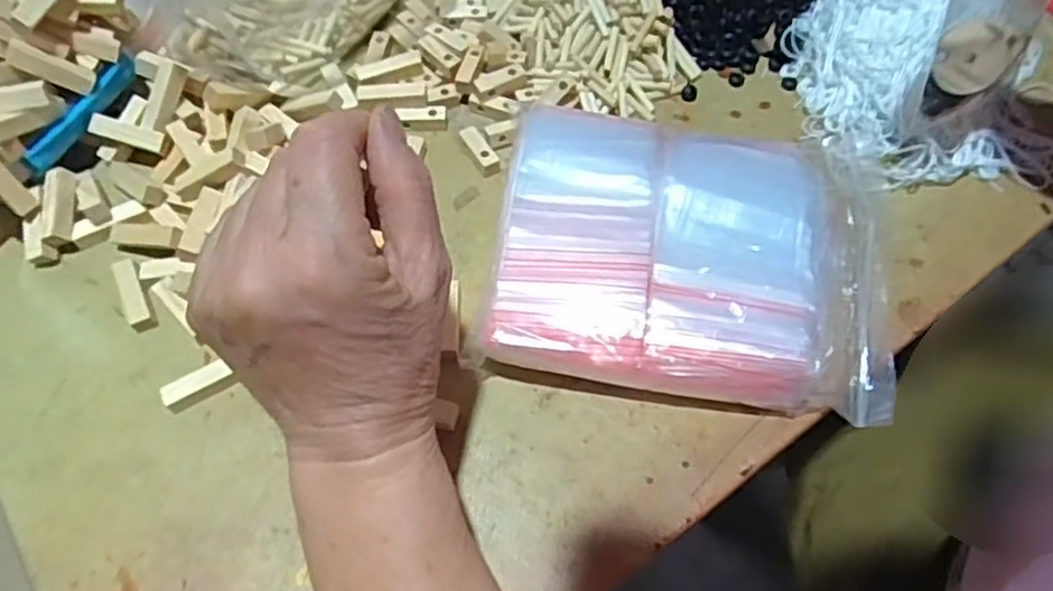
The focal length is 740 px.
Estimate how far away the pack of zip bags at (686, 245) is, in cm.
38.8
